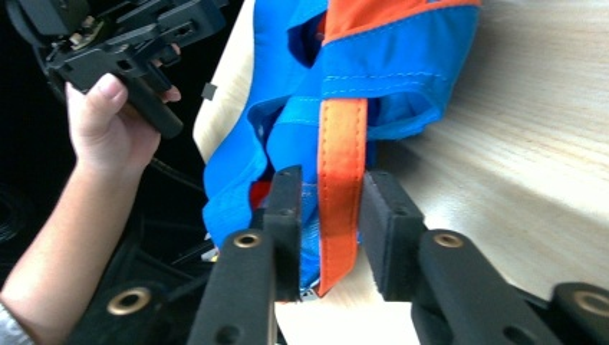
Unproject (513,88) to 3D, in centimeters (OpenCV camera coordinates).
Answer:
(7.7, -3.1, 11.4)

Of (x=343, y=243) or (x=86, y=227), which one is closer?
(x=343, y=243)

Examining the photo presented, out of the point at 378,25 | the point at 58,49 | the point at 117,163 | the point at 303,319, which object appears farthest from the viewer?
the point at 117,163

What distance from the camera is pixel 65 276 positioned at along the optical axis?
310mm

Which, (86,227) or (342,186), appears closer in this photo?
(342,186)

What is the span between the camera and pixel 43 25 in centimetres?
21.3

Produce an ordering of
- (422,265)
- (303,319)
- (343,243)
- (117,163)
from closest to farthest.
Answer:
(422,265)
(343,243)
(303,319)
(117,163)

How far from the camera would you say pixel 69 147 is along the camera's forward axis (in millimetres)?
1010

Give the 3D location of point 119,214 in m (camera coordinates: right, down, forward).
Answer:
(-0.190, 0.044, 0.320)

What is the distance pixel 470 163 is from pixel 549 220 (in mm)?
33

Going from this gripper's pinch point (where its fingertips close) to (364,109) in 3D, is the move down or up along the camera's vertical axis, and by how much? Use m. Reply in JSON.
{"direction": "up", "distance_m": 0.026}

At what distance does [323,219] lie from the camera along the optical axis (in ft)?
0.361

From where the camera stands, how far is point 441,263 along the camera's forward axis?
0.200 feet

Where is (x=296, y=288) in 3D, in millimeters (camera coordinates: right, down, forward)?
(-2, 29, 79)

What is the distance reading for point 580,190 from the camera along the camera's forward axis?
0.092 m

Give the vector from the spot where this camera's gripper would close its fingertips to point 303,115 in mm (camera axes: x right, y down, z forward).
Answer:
(-9, -30, 18)

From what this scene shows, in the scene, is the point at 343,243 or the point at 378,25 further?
the point at 343,243

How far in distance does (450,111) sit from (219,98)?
0.305 meters

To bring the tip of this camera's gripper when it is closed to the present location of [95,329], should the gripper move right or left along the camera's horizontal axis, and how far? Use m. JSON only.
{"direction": "left", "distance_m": 0.043}

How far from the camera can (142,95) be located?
10.60 inches

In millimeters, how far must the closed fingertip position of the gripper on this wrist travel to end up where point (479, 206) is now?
56

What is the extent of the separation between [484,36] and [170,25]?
0.194m

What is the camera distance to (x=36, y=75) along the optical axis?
881mm

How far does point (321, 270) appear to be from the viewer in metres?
0.126

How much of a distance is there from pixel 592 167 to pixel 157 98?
29.6cm

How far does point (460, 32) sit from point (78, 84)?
25.3 cm

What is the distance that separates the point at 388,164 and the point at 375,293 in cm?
6.0
